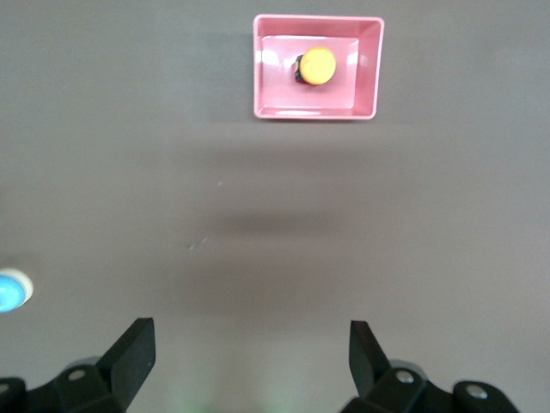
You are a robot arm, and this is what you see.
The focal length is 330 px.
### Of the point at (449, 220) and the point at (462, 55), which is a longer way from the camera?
the point at (449, 220)

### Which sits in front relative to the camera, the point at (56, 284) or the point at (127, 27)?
the point at (127, 27)

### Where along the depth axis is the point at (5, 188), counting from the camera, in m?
0.468 metres

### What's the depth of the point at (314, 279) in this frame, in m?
0.540 metres

